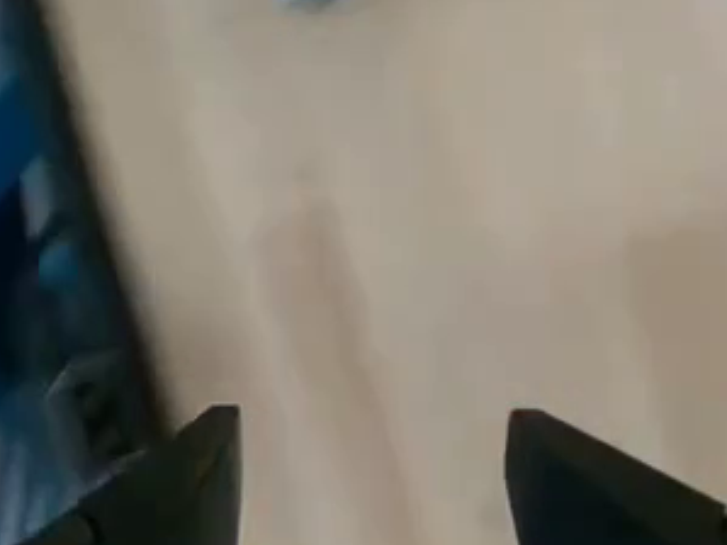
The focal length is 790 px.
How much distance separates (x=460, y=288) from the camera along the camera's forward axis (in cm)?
29.7

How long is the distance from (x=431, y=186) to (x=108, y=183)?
0.463 ft

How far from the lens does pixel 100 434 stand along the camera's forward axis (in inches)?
11.75

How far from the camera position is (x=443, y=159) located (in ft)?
0.97

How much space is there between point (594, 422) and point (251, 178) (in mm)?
159

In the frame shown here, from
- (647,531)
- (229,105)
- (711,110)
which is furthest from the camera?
(229,105)

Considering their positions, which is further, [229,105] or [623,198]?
[229,105]

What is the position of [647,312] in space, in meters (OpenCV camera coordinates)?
(0.097, 0.014, 0.279)

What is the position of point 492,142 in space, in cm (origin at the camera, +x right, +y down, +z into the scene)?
(4.5, -4.6, 29.0)

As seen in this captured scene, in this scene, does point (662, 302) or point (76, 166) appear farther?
point (76, 166)

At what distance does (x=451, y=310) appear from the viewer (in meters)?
0.30

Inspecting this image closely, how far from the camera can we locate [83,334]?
0.33 m

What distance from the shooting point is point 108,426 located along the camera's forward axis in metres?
0.30

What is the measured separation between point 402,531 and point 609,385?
0.10 meters

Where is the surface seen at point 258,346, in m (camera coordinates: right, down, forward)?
(-0.043, 0.030, 0.321)

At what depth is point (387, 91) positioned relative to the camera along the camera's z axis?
11.79 inches

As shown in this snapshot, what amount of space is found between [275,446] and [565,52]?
0.19 m

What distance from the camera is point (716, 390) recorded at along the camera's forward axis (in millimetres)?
274

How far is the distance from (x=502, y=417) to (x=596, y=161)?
9.7 cm

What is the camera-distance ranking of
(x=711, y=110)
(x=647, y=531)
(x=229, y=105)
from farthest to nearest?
(x=229, y=105), (x=711, y=110), (x=647, y=531)

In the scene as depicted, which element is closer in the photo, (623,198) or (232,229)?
(623,198)

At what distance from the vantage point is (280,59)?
0.31 meters

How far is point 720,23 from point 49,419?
269 mm
